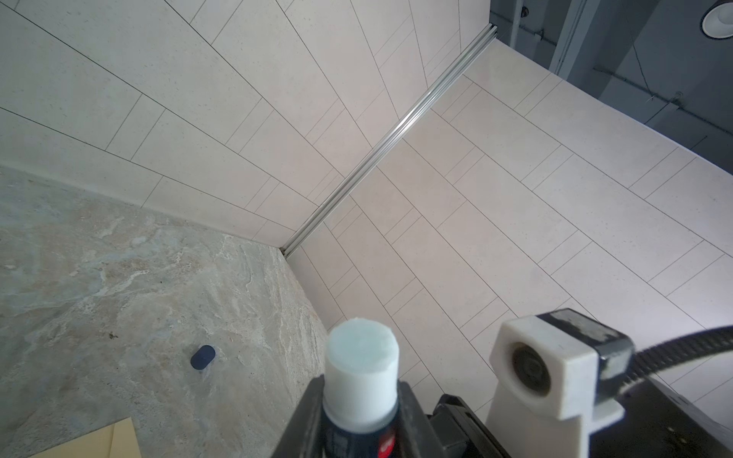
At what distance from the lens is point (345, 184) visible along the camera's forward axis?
35.35 inches

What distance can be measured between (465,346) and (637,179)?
55.3cm

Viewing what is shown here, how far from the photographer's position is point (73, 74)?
37.6 cm

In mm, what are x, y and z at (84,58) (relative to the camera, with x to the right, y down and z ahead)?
(-392, -253, 372)

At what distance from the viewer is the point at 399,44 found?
2.163 feet

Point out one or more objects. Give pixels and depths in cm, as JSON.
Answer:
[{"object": "small dark blue cap", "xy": [203, 357], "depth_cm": 39.2}]

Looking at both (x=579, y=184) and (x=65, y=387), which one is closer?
(x=65, y=387)

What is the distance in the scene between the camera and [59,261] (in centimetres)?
34.9

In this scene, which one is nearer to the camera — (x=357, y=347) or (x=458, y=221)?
(x=357, y=347)

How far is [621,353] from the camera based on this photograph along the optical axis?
4.32 inches

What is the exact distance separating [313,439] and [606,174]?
0.872 metres

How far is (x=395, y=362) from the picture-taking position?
0.076m

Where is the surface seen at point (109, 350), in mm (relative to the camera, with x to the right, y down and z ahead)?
(-311, 126, 325)

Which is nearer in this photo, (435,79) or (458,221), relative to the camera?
(458,221)

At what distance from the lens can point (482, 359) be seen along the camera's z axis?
66.1cm

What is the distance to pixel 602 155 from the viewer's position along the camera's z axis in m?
0.640

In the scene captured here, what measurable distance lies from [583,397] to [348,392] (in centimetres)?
11.0

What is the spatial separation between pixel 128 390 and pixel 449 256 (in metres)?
0.709
